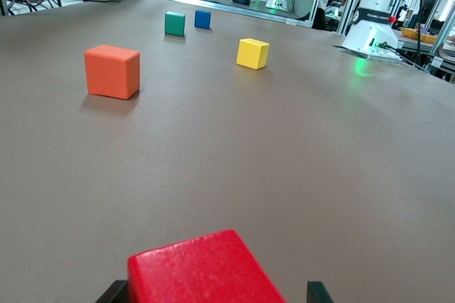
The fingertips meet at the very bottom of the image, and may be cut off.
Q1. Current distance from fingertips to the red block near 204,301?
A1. 2.5 in

